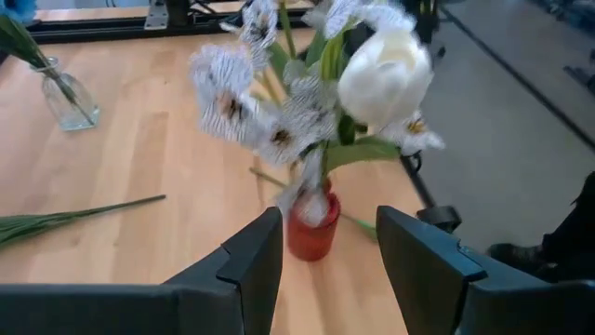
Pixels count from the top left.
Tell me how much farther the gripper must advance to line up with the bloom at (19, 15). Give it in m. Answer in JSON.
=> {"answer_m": 0.248}
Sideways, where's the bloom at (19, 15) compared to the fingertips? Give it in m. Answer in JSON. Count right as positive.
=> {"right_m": -0.301}
